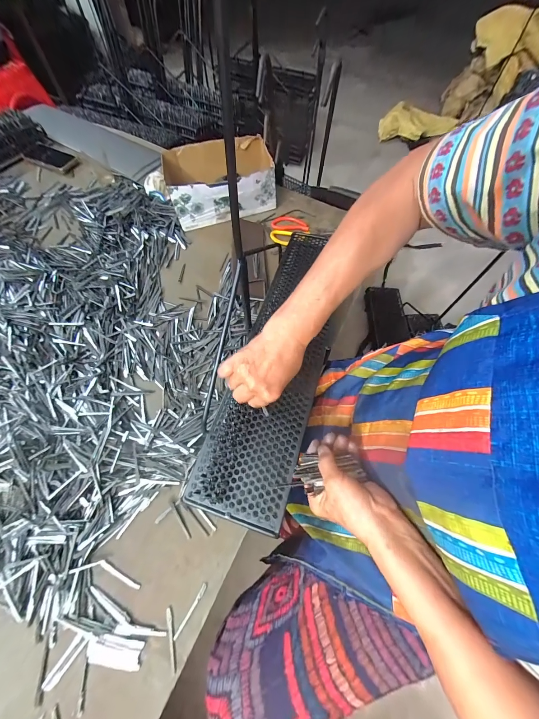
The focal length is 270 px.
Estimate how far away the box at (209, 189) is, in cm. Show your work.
Edge pixels: (169, 192), (274, 166)
True size ≈ 30.7 cm
Size in the image = √((274 - 169)² + (192 - 166)²) = 108 px
Depth = focal length · true size / size in the image = 270 · 30.7 / 108 = 76.8 cm
